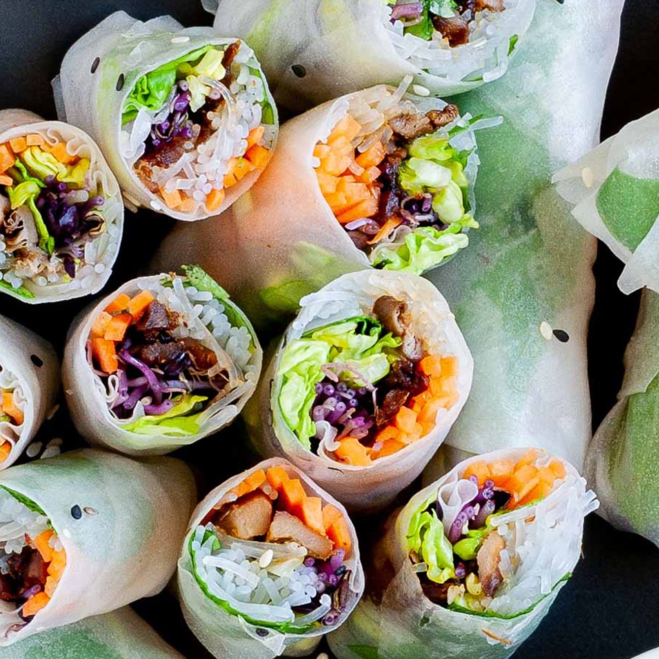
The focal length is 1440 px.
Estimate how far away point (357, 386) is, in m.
0.314
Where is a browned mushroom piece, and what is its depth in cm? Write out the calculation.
Pixel: (490, 563)
Edge pixels: (488, 596), (492, 531)
Span in the image = √((492 - 488)² + (596 - 531)²) = 65 px
Actual span ≈ 1.4 cm
Distance = focal length × actual span / span in the image = 1440 × 1.4 / 65 = 31.0 cm
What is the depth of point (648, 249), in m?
0.342
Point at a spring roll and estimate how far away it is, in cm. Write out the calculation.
Pixel: (345, 200)
Edge pixels: (158, 266), (498, 121)
Span in the image = √((498 - 158)² + (266 - 121)²) = 370 px
Actual span ≈ 8.5 cm
Distance = focal length × actual span / span in the image = 1440 × 8.5 / 370 = 33.1 cm
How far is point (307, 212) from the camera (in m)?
0.330
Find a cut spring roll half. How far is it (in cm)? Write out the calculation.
Pixel: (364, 385)
Edge pixels: (317, 480), (419, 278)
Span in the image = √((419 - 317)² + (480 - 278)²) = 226 px
Actual span ≈ 5.0 cm
Distance = focal length × actual span / span in the image = 1440 × 5.0 / 226 = 31.9 cm
